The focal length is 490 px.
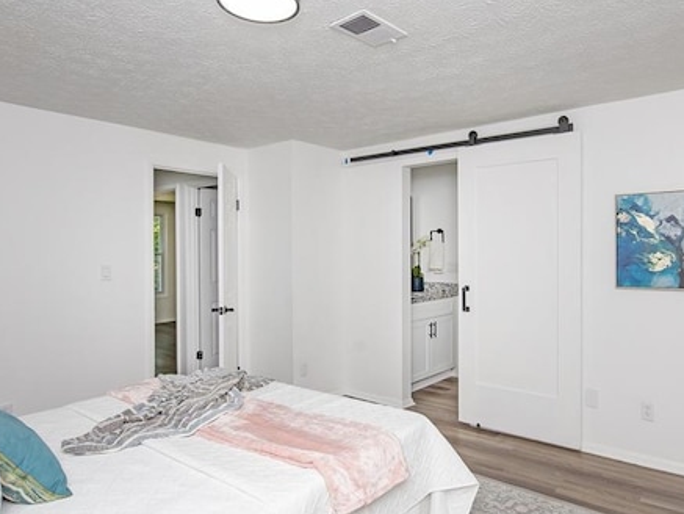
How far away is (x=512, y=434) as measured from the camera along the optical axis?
3.64 metres

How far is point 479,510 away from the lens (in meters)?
2.59

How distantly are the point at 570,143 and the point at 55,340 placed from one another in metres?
3.93

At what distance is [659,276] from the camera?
293 cm

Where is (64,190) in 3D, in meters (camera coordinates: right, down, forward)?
(-1.98, -0.48, 3.83)

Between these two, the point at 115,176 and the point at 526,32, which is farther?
the point at 115,176

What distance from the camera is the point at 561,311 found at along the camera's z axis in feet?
11.1

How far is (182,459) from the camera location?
1.87m

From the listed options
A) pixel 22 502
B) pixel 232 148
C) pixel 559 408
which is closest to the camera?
pixel 22 502

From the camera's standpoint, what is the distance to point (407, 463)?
6.71ft

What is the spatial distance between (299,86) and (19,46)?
137 centimetres

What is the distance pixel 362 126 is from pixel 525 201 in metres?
1.42

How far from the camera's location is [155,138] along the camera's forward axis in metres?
4.32

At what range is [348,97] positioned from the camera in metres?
3.25

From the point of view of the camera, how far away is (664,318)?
2.93 meters

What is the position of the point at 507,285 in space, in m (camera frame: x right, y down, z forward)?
(1.29, 0.22, 3.66)

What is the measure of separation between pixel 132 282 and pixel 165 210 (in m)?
4.97

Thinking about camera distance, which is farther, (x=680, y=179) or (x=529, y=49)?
(x=680, y=179)

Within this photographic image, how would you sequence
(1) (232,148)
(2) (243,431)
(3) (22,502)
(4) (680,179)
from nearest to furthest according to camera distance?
(3) (22,502)
(2) (243,431)
(4) (680,179)
(1) (232,148)

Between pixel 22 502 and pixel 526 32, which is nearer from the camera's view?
pixel 22 502

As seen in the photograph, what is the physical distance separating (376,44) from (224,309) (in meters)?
2.23

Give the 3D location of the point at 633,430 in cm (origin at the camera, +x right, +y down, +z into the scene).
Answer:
(196, 116, 306)

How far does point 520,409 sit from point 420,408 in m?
1.13
